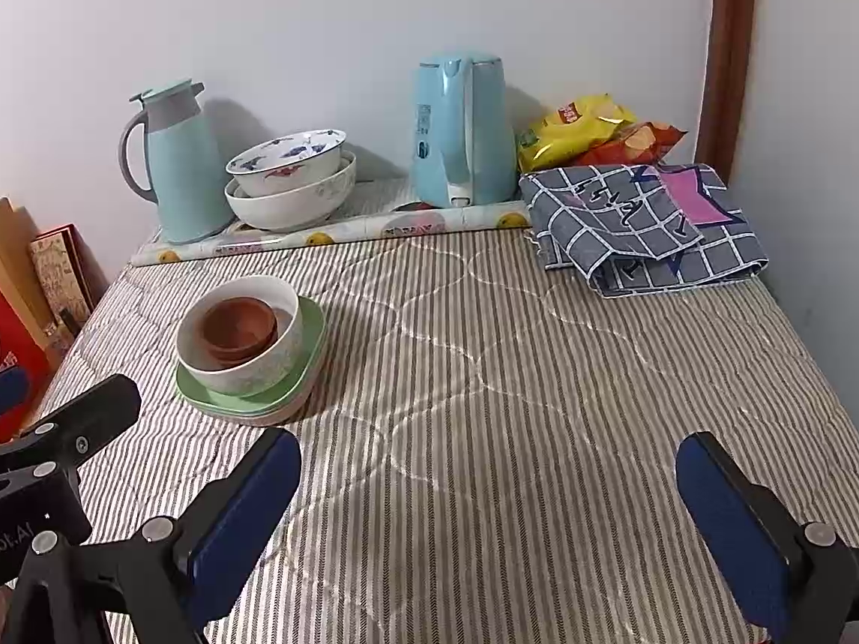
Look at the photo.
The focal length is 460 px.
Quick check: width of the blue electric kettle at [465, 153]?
I'd estimate 12.6 cm.
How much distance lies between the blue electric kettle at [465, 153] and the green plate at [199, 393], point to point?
Just about 37.8 cm.
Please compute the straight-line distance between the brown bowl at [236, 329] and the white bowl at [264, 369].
Just about 7.0 cm.
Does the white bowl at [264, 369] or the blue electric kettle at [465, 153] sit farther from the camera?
The blue electric kettle is farther.
